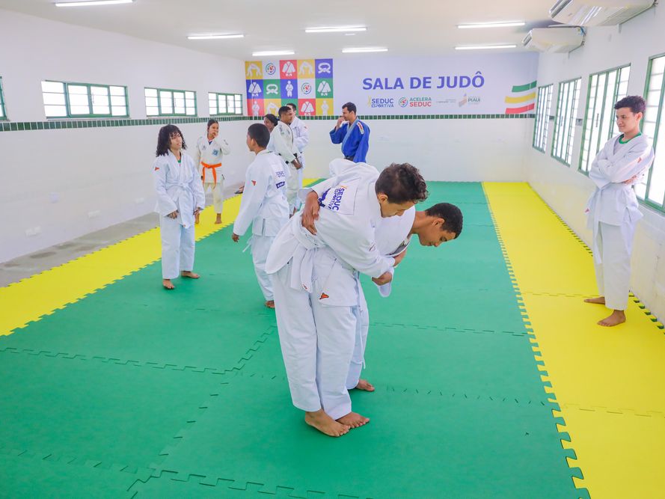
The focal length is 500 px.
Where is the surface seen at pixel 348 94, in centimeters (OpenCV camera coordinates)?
(43, -396, 1269)

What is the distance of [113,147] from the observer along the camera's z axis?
8.05m

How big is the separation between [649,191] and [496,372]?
2775mm

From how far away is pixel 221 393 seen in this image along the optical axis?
3221 millimetres

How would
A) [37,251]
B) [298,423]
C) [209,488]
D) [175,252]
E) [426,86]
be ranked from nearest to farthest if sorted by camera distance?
[209,488] < [298,423] < [175,252] < [37,251] < [426,86]

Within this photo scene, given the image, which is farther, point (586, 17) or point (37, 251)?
point (37, 251)

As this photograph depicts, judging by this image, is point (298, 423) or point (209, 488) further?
point (298, 423)

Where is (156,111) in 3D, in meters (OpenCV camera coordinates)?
(-3.29, -2.58, 9.38)

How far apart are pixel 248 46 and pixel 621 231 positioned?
831cm

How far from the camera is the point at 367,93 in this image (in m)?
12.6

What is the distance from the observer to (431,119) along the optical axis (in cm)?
1250

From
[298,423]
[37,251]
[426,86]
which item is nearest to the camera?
[298,423]

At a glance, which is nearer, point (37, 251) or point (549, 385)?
point (549, 385)

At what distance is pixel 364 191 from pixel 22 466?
2248mm

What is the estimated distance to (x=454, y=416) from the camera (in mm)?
2950

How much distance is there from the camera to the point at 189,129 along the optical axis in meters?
10.3

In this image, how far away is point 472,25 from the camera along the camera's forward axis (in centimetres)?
784

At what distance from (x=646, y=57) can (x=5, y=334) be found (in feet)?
21.0

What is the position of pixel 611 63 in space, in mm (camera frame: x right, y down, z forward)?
(3426, -2277, 6010)

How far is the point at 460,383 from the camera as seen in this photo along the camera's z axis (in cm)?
331

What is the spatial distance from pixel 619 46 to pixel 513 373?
4481mm

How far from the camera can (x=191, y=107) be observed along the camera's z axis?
1069cm

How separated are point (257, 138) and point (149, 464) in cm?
270
